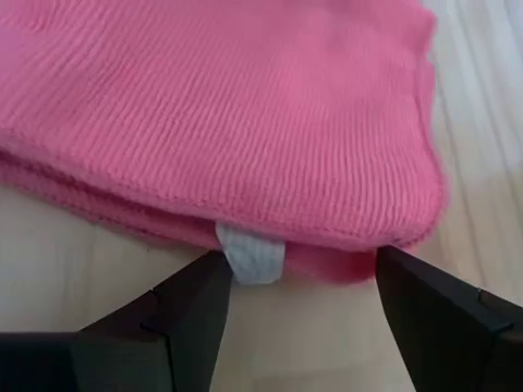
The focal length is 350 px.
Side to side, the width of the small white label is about 0.8 in.
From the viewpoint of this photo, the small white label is 4.0 in away.
